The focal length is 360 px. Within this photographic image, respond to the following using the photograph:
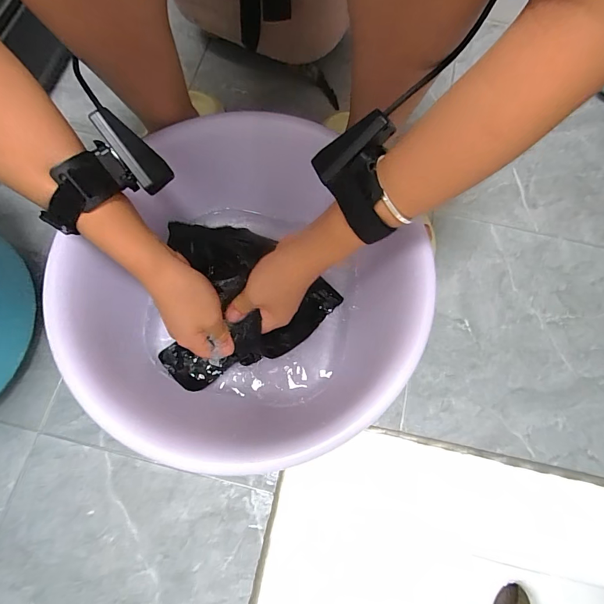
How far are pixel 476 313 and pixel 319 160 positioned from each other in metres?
0.296

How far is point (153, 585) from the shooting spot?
369 mm

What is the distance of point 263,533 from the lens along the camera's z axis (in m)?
0.385

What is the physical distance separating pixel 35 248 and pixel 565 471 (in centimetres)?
70.3

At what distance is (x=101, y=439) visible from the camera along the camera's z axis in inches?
15.94

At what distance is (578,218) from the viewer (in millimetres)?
517

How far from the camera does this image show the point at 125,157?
0.963 ft

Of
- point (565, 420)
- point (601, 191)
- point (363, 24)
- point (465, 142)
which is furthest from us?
point (601, 191)

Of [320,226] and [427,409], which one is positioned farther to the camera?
[427,409]

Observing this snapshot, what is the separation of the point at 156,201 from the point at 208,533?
0.378m

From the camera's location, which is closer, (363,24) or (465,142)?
(465,142)

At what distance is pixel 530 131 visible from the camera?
20.9 centimetres

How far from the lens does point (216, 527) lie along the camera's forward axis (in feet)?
1.261

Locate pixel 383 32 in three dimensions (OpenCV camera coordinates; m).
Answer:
(0.058, -0.191, 0.255)

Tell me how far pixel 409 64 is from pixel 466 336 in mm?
318

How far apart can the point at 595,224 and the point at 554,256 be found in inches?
3.48

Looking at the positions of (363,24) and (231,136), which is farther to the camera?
(231,136)

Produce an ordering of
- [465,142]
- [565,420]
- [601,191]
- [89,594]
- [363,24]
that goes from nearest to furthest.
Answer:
[465,142] < [363,24] < [89,594] < [565,420] < [601,191]

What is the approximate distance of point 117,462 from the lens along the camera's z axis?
0.401 m

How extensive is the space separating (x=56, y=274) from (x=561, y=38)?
1.337ft

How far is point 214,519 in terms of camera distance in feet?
1.269

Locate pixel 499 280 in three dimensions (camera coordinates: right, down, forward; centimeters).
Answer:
(26.5, -2.8, 48.1)

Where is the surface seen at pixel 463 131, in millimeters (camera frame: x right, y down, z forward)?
(100, -106, 223)
